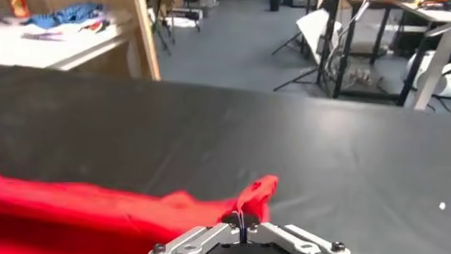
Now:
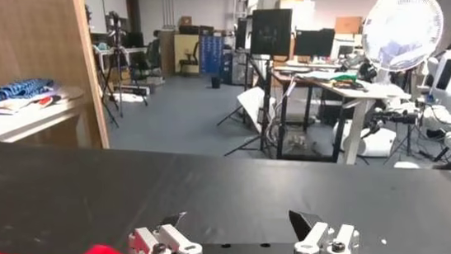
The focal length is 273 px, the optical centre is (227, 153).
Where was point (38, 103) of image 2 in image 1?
[89, 29]
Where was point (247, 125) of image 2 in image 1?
[305, 55]
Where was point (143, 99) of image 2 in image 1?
[196, 24]
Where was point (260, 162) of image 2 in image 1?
[309, 102]
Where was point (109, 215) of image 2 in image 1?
[147, 149]
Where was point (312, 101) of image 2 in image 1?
[388, 27]
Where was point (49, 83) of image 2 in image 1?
[98, 7]
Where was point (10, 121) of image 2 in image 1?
[64, 48]
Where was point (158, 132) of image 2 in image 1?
[210, 60]
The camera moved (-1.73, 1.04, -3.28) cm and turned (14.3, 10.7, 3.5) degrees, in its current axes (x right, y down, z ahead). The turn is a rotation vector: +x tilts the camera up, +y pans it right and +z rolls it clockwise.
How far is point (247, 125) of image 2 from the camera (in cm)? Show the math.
Match in image 1: (305, 55)
Lens distortion: small
Corrected for the turn = (305, 55) rotated by (-14.3, -10.7, -3.5) degrees = (246, 126)
Parallax in x = 246 − 247 = -1 px, too small to triangulate
Depth ≈ 347.9 cm
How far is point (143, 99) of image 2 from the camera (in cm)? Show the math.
Match in image 1: (196, 24)
Lens distortion: small
Corrected for the turn = (196, 24) rotated by (-14.3, -10.7, -3.5) degrees = (142, 100)
Parallax in x = 142 − 143 = -1 px, too small to triangulate
Depth ≈ 448.5 cm
